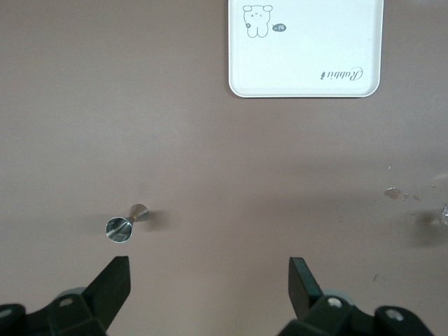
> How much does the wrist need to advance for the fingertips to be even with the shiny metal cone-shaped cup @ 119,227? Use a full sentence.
The fingertips would come level with the shiny metal cone-shaped cup @ 119,227 after a forward move of 328 mm.
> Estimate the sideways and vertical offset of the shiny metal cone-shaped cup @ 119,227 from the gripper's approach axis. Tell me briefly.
You'd move 187 mm left and 71 mm down.
